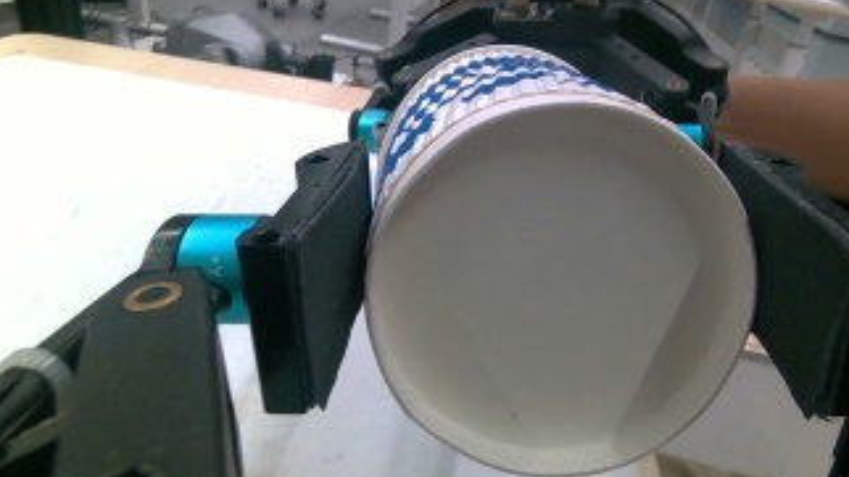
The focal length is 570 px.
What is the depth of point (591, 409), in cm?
9.0
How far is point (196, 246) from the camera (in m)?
0.08
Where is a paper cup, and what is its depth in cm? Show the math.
Position in the image: (562, 264)
Endpoints: (449, 441), (639, 106)
Size in the image = √((639 - 449)² + (441 - 106)²) = 385 px
Real size ≈ 5.7 cm
Distance from the camera = focal length × real size / size in the image = 570 × 5.7 / 385 = 8.4 cm
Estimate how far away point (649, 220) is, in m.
0.08
